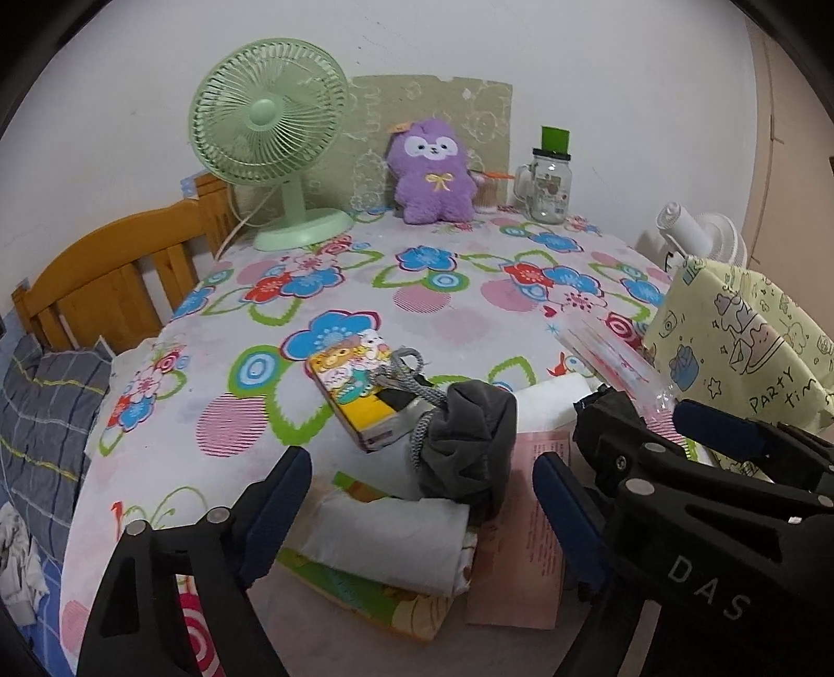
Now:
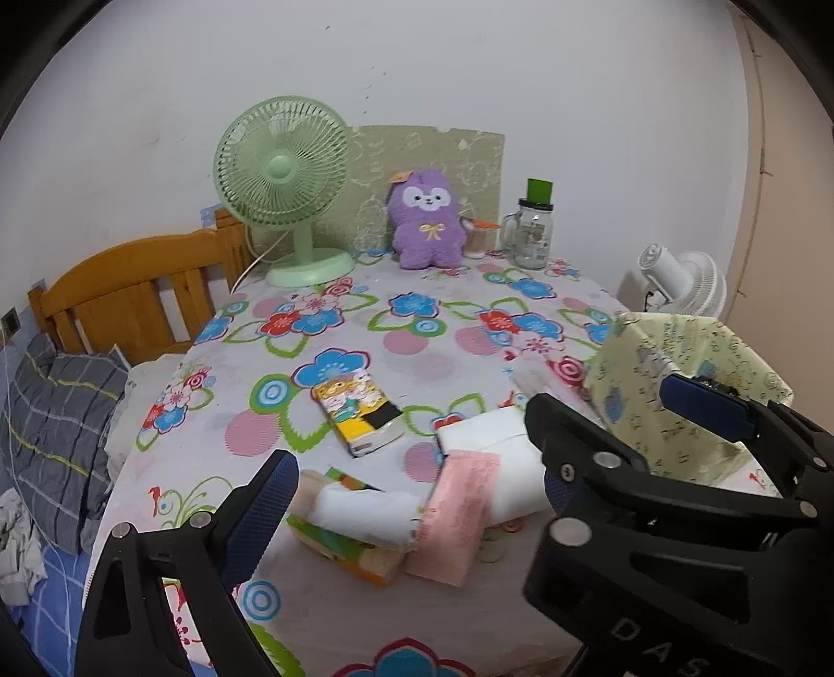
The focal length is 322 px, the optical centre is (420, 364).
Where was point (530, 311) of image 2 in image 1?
[560, 264]
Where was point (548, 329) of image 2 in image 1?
[584, 283]
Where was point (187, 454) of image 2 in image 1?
[154, 457]
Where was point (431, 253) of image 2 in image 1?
[439, 205]
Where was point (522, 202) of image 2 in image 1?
[536, 151]
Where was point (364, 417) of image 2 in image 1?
[378, 395]
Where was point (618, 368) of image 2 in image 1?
[689, 322]
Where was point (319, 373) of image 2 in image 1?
[316, 341]
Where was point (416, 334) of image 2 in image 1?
[434, 289]
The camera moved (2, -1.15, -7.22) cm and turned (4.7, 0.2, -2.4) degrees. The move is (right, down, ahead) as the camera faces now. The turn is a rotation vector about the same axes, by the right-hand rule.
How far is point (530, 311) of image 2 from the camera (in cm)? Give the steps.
Match in image 1: (560, 264)
Lens distortion: too large to triangulate
Estimated depth ≈ 45.5 cm
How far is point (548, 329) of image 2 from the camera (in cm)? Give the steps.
Match in image 1: (584, 283)
Lens distortion: too large to triangulate
Estimated depth ≈ 41.5 cm
